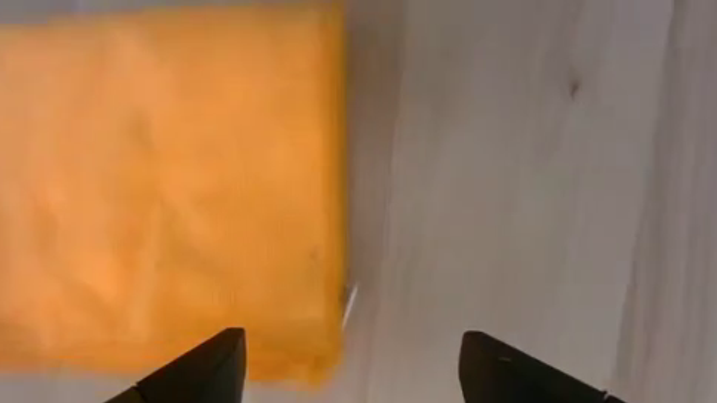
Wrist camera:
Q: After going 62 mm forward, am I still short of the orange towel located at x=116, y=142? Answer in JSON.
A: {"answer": true}
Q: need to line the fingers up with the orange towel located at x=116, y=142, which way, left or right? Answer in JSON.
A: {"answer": "left"}
